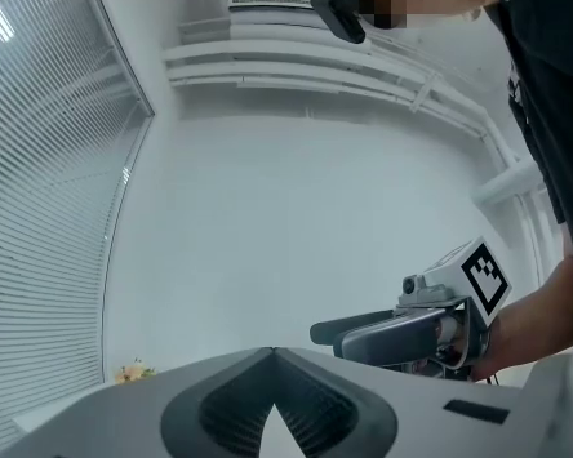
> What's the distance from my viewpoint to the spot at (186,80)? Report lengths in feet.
About 4.3 feet
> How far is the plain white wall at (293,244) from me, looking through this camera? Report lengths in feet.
About 3.8 feet
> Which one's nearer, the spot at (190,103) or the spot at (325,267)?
The spot at (325,267)
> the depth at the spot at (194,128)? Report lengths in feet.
About 4.6 feet
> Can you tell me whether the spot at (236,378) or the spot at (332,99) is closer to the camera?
The spot at (236,378)
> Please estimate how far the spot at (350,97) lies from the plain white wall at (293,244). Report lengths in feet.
About 5.4 feet
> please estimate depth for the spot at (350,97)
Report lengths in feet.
About 5.7 feet
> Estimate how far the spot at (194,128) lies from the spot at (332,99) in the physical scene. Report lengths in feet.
About 4.2 feet
